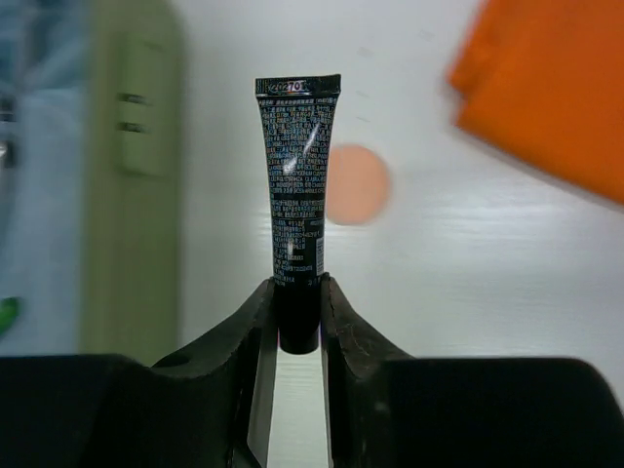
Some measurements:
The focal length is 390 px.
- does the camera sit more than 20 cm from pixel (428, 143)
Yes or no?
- yes
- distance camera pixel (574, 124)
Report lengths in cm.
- 23.6 cm
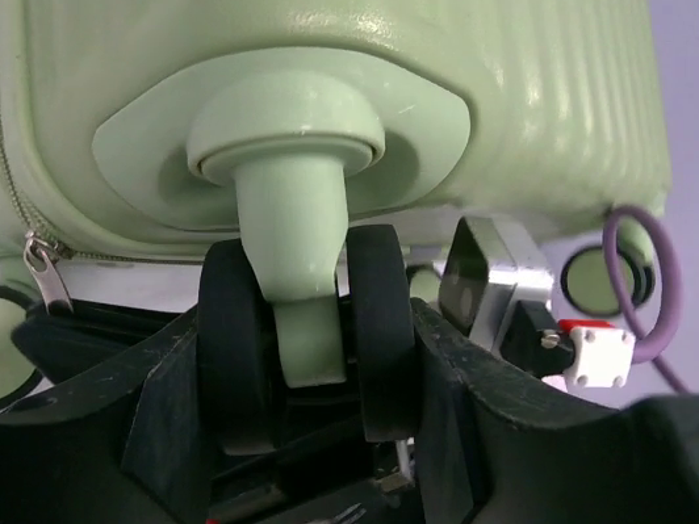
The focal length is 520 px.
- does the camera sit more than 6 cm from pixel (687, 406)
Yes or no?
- no
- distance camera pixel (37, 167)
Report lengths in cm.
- 14.9 cm
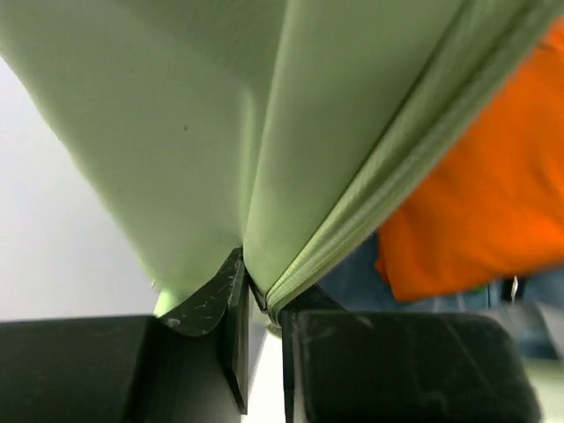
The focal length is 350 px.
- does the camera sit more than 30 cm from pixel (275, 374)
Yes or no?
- yes
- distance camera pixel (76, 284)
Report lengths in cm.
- 41.3 cm
